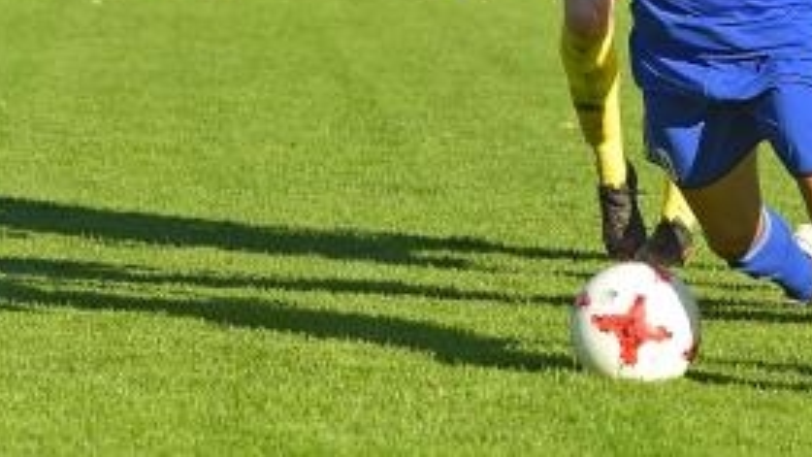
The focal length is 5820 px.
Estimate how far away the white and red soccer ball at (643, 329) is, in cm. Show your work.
Opposite edges: (570, 321), (699, 321)
Actual span ≈ 27.5 cm
Span in the image = 699 - 570 = 129 px
Depth = focal length · actual span / span in the image = 5820 · 27.5 / 129 = 1240.7 cm
